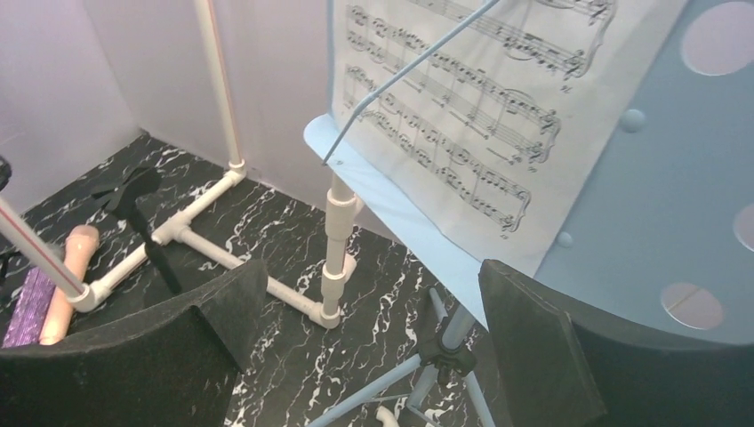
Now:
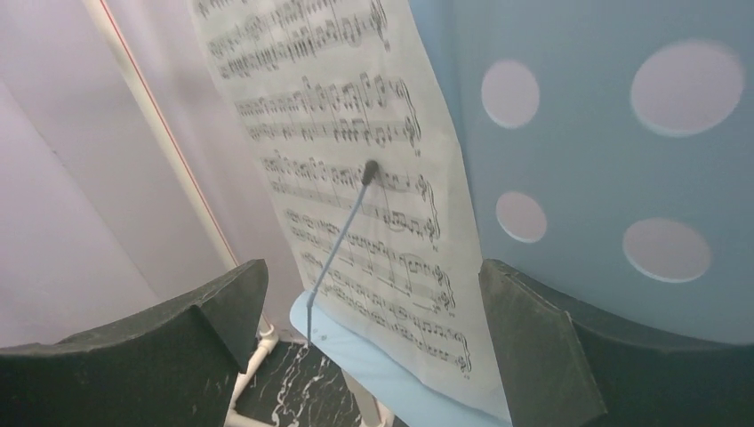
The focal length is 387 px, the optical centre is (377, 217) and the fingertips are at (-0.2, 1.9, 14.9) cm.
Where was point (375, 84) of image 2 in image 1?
out of view
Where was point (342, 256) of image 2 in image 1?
[410, 79]
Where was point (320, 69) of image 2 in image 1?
out of view
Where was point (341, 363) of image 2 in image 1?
[356, 189]
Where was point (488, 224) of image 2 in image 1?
[664, 67]
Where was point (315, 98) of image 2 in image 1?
out of view
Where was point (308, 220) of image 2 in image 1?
[382, 25]
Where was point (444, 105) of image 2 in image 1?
out of view
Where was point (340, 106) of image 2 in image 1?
out of view
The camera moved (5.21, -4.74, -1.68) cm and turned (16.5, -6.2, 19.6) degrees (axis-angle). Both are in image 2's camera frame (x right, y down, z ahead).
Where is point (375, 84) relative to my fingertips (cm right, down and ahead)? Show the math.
In image 1: out of view, so can't triangulate
Depth ≈ 15.5 cm
Right of the camera = (x - centre x) * depth / focal length = (375 - 377) * 15.5 / 387 = -0.1 cm
Down from the camera = (y - centre y) * depth / focal length = (84 - 217) * 15.5 / 387 = -5.3 cm
Offset = (right, down, depth) - fingertips = (-0.1, -5.3, 15.5) - (-0.2, 1.9, 14.9) = (0.1, -7.2, 0.6) cm
Between the fingers? no
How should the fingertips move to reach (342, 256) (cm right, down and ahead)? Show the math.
In image 1: (410, 79)
Lens distortion: small
With the camera's turn undone = (410, 79) rotated by (-16.5, 6.2, -19.6) degrees = (421, 183)
Shift in x = 421 - 342 = 79 px
Pixels from centre = 421 - 377 = 44 px
Depth = (focal length * move right - pixels from centre * move ahead) / shift = (387 * 5.21 - 44 * (-1.68)) / 79 = (2016.27 - (-73.92)) / 79 = 2090.19 / 79 = 26.5 cm
Right of the camera = (x - centre x) * depth / focal length = (342 - 377) * 26.5 / 387 = -2.4 cm
Down from the camera = (y - centre y) * depth / focal length = (256 - 217) * 26.5 / 387 = 2.7 cm
Offset = (right, down, depth) - fingertips = (-2.4, 2.7, 26.5) - (-0.2, 1.9, 14.9) = (-2.2, 0.8, 11.6) cm
Between the fingers? no
